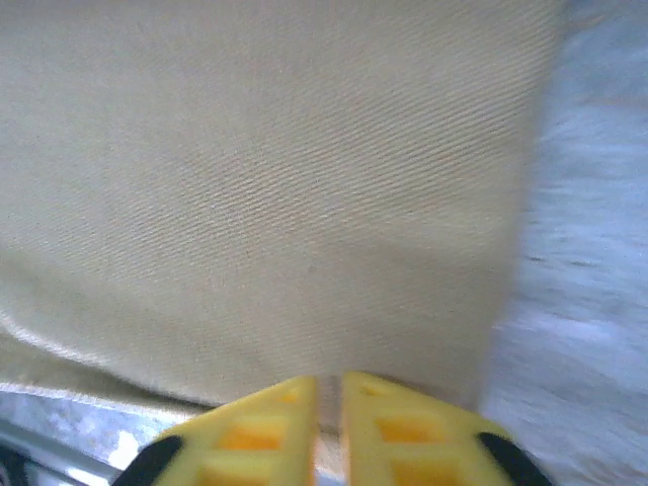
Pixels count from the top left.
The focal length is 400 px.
nearer to lens (the spot at pixel (510, 127) / the spot at pixel (166, 201)): spot at pixel (510, 127)
the spot at pixel (379, 450) depth from viewpoint (cm): 6.0
distance from camera to the spot at pixel (570, 137) (cm): 10.3
depth margin the spot at pixel (211, 248) over the spot at pixel (209, 469) (cm): 8.2
line length the spot at pixel (209, 469) to the spot at pixel (211, 248) (cm): 9.1
the spot at pixel (309, 73) range from camera (cm): 11.8
